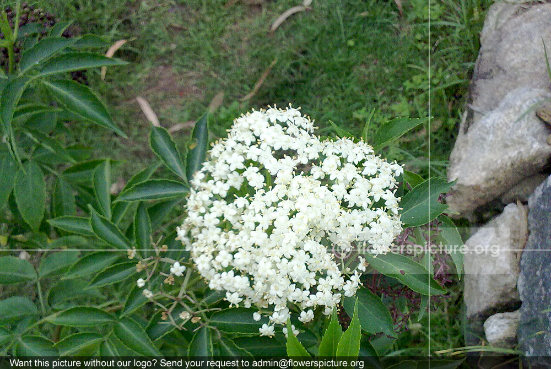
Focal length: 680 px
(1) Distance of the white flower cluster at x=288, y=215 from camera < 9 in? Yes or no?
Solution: no
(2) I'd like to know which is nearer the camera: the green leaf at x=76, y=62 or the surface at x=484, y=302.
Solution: The green leaf at x=76, y=62, I think.
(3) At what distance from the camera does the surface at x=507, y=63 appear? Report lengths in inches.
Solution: The depth is 30.8 in.
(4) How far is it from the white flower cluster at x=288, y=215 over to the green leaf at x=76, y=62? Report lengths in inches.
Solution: Just about 10.0 in.
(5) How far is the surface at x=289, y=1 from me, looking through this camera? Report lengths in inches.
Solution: Its depth is about 36.6 in.
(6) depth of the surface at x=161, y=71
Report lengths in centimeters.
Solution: About 93.8 cm from the camera.
